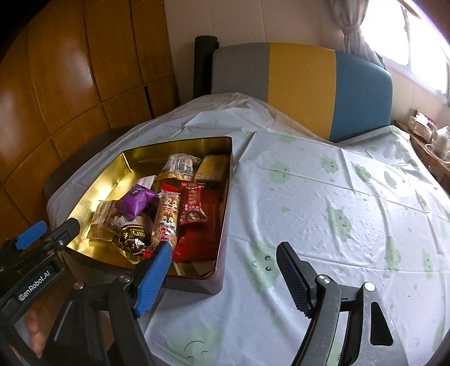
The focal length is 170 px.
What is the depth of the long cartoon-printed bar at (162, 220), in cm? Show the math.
Actual size ~ 2.8 cm
Opposite edges: (154, 219), (177, 223)
Size in the image = sqrt((177 - 154)**2 + (223 - 219)**2) = 23 px
Depth = focal length * actual size / size in the image = 170 * 2.8 / 23 = 20.7 cm
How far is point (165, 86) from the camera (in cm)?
114.7
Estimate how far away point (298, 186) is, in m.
0.29
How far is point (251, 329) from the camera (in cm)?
13.8
